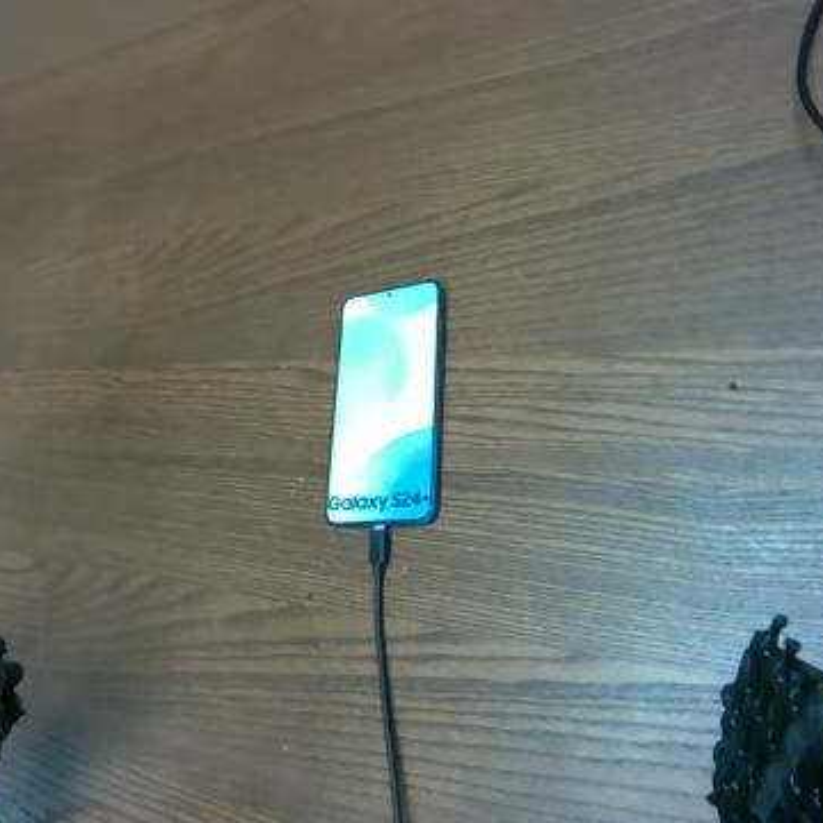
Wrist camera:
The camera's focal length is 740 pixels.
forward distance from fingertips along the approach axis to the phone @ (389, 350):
15.1 in
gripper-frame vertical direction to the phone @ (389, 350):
down
